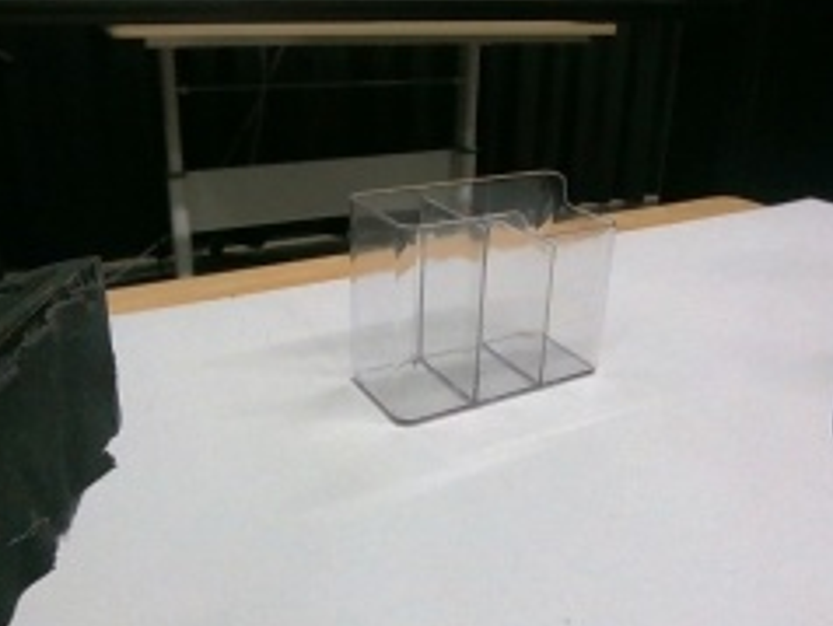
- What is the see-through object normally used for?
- It is normally used for holding and sorting small items such as pens or other supplies.
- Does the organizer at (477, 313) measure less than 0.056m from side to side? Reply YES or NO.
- NO
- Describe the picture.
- A clear plastic organizer with dividers stands on a white-covered table, with dark ragged material at the left edge and another table in front of a dark background.
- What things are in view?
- In view are a clear divided organizer, a table with a white covering, some dark ragged material, and another table in the background.
